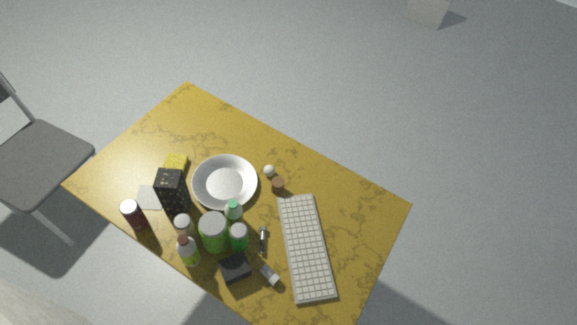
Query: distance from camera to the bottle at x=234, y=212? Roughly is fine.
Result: approximately 1.1 meters
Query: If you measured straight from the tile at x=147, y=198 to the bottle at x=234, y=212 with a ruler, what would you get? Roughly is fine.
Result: approximately 0.3 meters
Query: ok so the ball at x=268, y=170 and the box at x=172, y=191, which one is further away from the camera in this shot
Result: the ball
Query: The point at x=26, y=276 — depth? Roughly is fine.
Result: approximately 1.9 meters
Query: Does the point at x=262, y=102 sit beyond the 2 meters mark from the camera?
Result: yes
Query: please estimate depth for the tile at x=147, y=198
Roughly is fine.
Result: approximately 1.2 meters
